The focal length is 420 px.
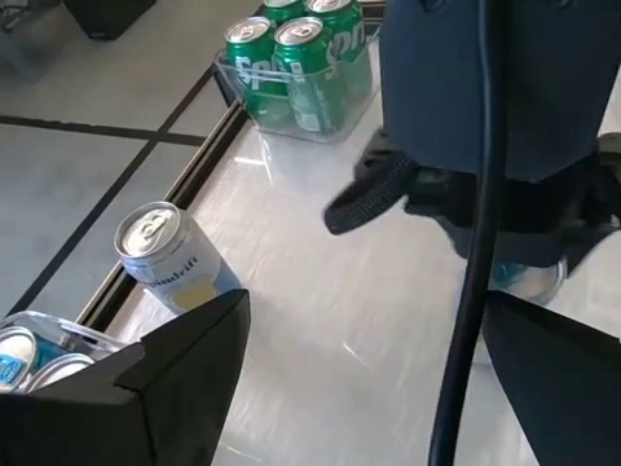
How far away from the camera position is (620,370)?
0.062 m

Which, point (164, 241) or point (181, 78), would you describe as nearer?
point (164, 241)

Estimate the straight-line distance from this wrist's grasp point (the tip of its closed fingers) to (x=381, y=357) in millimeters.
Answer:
259

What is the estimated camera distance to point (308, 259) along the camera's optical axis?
431mm

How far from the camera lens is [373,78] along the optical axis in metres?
0.585

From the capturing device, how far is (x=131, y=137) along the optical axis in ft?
7.789

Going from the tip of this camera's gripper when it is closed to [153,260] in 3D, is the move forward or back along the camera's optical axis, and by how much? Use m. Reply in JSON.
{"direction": "forward", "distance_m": 0.212}

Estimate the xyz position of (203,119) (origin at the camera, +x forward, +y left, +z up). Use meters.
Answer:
(2.290, 0.570, 0.608)

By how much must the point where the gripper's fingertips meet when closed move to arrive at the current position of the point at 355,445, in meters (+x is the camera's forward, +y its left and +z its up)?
(0.206, -0.018, -0.142)

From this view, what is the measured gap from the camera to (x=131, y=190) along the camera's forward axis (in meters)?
2.079

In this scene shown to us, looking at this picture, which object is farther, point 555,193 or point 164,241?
point 164,241

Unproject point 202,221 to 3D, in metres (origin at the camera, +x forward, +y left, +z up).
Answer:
(0.506, 0.127, 0.013)

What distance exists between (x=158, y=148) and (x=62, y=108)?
104.7 centimetres

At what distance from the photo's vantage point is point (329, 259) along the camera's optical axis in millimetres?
425

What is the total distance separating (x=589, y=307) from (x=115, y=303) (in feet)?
1.492

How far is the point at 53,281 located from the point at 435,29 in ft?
6.857

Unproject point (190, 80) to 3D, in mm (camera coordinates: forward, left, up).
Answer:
(2583, 721, 920)

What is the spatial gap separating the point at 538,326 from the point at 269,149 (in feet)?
1.641

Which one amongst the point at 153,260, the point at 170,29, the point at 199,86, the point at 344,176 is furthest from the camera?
the point at 170,29

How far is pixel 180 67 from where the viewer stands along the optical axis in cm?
270.9

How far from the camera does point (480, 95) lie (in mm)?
103

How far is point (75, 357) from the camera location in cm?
26.0

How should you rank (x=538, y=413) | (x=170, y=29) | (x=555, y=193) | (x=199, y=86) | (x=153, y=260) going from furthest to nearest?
(x=170, y=29)
(x=199, y=86)
(x=153, y=260)
(x=555, y=193)
(x=538, y=413)

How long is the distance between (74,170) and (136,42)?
1.313m

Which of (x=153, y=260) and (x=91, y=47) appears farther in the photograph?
(x=91, y=47)

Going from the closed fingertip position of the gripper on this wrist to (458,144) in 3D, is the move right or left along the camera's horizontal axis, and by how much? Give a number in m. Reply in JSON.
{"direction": "right", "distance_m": 0.027}

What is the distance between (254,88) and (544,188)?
1.405 feet
